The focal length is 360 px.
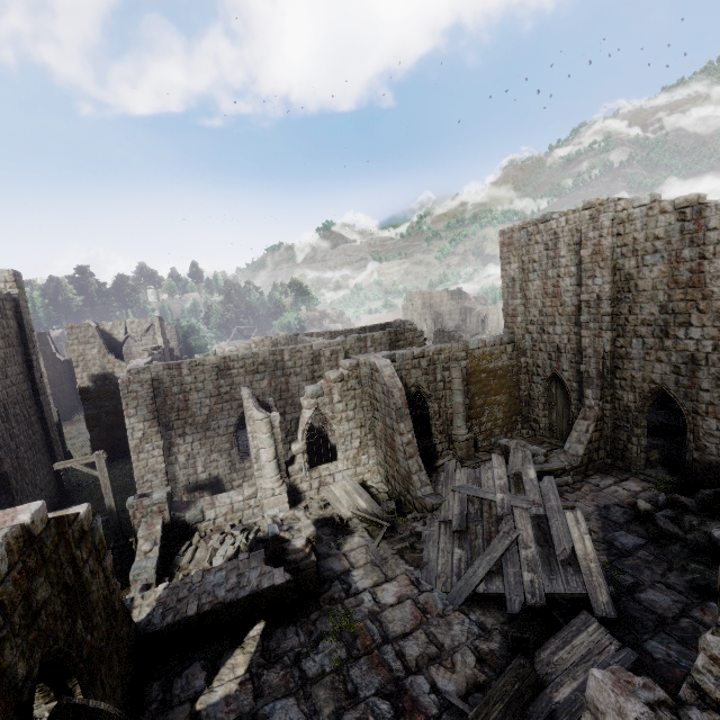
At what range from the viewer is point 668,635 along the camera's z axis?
28.3 ft

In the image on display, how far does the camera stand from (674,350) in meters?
14.0

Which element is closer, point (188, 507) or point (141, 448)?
point (188, 507)

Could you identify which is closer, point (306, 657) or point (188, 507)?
point (306, 657)

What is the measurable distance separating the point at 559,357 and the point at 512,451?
7.43m

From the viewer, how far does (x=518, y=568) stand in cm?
1027

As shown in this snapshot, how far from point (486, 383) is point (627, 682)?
16673 mm

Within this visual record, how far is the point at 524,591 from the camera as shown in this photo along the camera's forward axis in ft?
32.0

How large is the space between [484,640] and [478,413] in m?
12.3

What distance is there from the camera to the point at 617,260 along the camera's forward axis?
15375 mm

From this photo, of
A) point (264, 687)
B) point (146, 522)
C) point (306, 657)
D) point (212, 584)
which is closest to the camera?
point (264, 687)

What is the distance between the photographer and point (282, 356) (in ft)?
63.7

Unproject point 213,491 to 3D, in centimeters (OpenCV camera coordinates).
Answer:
(-753, 672, 1845)

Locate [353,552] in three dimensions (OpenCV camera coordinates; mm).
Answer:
(-218, 6783, 12656)

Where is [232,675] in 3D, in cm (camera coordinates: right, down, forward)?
(-311, 768, 877)

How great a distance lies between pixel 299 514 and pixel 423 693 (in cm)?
585

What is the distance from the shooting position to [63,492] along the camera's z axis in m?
21.1

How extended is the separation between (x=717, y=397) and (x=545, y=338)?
7.47m

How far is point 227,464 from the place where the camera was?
1866 centimetres

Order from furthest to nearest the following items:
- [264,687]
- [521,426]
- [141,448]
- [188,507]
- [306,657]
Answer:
[521,426] → [141,448] → [188,507] → [306,657] → [264,687]

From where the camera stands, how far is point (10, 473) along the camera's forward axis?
634 inches

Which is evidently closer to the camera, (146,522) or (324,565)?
(324,565)

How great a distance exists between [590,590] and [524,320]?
564 inches
